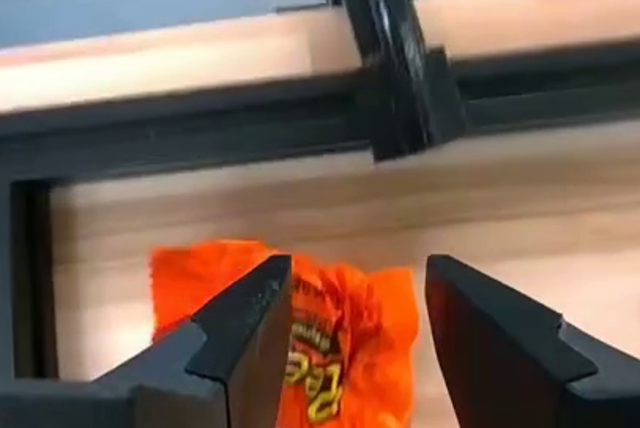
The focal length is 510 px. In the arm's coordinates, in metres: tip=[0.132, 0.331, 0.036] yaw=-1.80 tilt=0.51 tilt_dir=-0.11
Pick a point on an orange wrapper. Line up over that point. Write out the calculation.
Orange wrapper: at (341, 352)
Spot straight below the gripper: (365, 278)
Offset right in the picture ≈ -0.007 m
Offset up in the picture ≈ -0.019 m
Picture right, in the arm's axes = (cos(yaw), sin(yaw)) = (cos(-1.80), sin(-1.80)) = (-0.227, -0.974)
Picture up, in the arm's axes = (-sin(yaw), cos(yaw)) = (0.974, -0.227)
Move = offset right × picture right + offset up × picture up = -0.007 × (-0.227, -0.974) + (-0.019) × (0.974, -0.227) = (-0.017, 0.011) m
New position = tip + move = (0.132, 0.331) + (-0.017, 0.011) = (0.115, 0.342) m
Length of the move = √((-0.017)² + 0.011²) = 0.02025 m
Lined up before moving (within 0.02 m)? 0.02025 ≥ 0.02, so no
